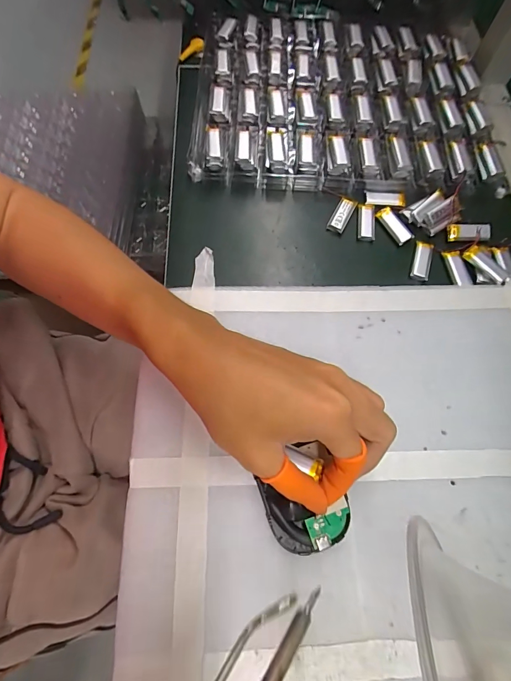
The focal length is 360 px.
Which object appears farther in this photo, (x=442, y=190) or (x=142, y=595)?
(x=442, y=190)

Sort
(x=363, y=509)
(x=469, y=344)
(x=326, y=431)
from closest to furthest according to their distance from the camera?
(x=326, y=431)
(x=363, y=509)
(x=469, y=344)

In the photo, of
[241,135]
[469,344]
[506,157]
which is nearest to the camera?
[469,344]

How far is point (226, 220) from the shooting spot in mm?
346

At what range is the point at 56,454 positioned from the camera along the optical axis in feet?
1.173

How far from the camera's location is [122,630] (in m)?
0.216

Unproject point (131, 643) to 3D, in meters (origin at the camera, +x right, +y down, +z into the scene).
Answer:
(-0.074, 0.181, 0.214)

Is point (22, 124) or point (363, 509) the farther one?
point (22, 124)

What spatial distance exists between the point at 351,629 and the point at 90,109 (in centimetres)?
74.8

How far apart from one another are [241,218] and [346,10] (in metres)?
0.338

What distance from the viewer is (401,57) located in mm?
422

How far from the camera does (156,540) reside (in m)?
0.236

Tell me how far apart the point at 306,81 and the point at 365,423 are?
1.248 feet

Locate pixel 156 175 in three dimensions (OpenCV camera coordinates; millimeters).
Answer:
(-173, -287, 625)

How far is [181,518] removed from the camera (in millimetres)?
239

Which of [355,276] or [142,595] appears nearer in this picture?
[142,595]

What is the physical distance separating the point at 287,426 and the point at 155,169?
0.586 metres

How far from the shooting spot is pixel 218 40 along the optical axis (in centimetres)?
41.0

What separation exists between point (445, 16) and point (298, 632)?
66.5 cm

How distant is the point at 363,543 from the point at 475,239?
288 millimetres

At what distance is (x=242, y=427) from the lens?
0.192 m

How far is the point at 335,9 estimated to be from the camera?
450mm

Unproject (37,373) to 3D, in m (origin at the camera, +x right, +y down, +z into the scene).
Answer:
(-0.233, 0.035, 0.385)
